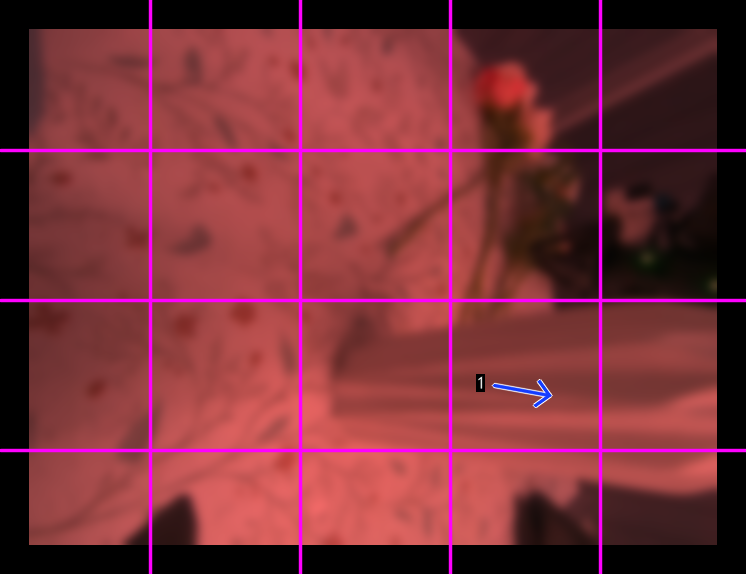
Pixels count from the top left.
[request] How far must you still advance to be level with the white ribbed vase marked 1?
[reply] Approx. 5.5 centimetres
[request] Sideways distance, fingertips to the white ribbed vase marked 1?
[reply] 8.6 centimetres to the right
